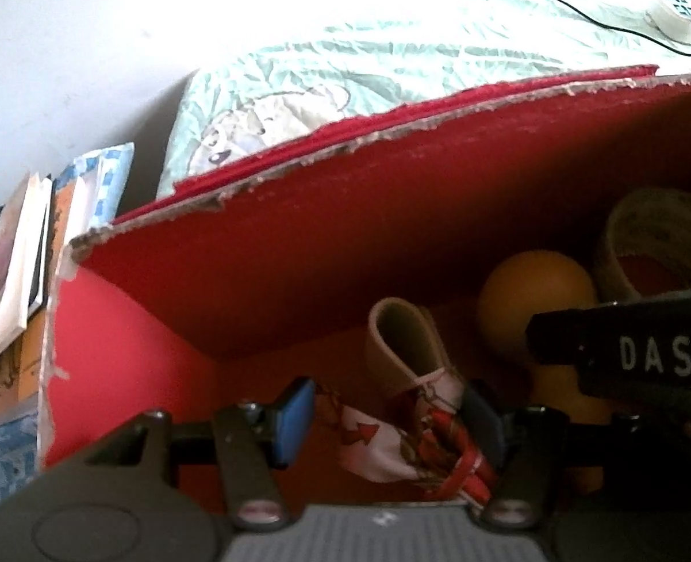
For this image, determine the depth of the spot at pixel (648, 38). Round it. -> 30 centimetres
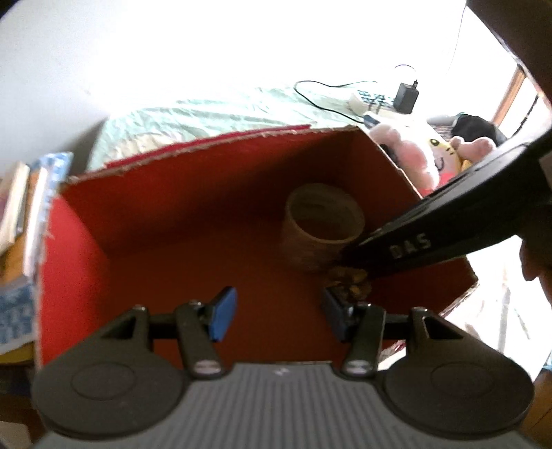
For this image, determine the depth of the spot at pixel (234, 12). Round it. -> 38 centimetres
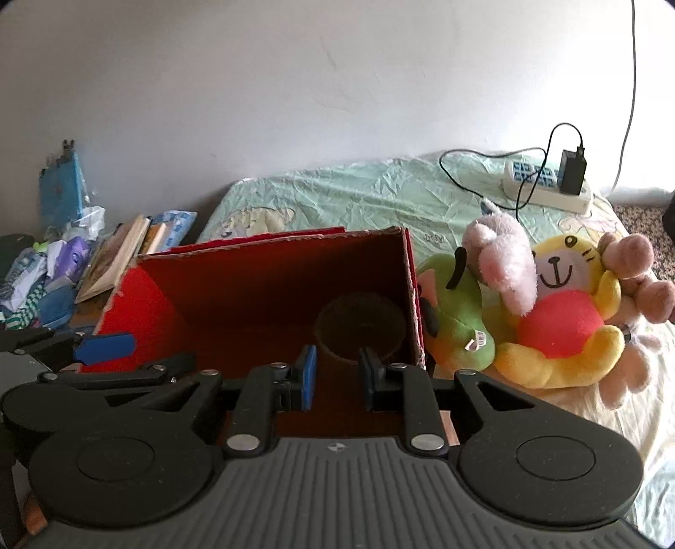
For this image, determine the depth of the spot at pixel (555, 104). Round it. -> 47 centimetres
